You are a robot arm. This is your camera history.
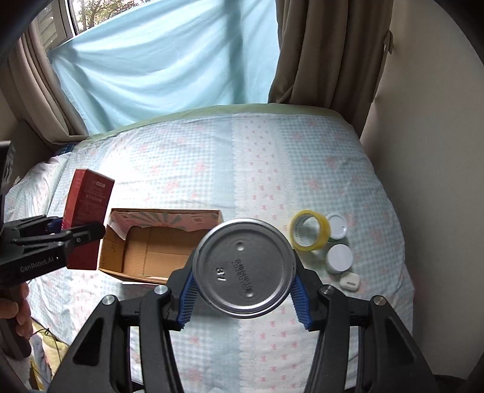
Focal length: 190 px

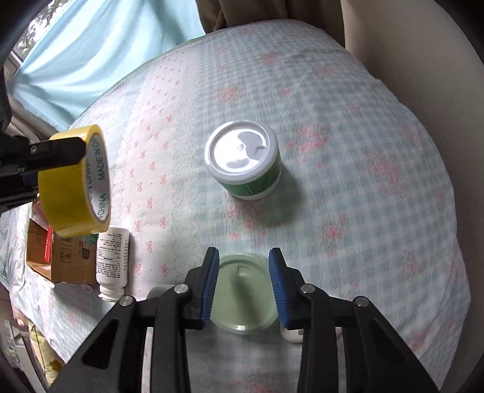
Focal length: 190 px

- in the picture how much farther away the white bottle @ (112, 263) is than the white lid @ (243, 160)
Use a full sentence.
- With the white lid @ (243, 160) set to zero depth, the white bottle @ (112, 263) sits at 36mm.
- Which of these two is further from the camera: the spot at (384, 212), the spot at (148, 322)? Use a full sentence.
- Checking the spot at (384, 212) against the spot at (148, 322), the farther from the camera turns out to be the spot at (384, 212).
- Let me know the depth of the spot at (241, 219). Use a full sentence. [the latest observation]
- The depth of the spot at (241, 219) is 194mm.
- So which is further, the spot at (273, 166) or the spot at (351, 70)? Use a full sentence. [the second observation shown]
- Between the spot at (273, 166) and the spot at (351, 70), the greater distance from the camera belongs to the spot at (351, 70).
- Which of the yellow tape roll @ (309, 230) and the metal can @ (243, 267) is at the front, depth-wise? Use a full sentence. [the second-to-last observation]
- Out of the yellow tape roll @ (309, 230) and the metal can @ (243, 267), closest to the camera is the metal can.
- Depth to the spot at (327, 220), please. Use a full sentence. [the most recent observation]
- The spot at (327, 220) lies at roughly 165mm from the camera.
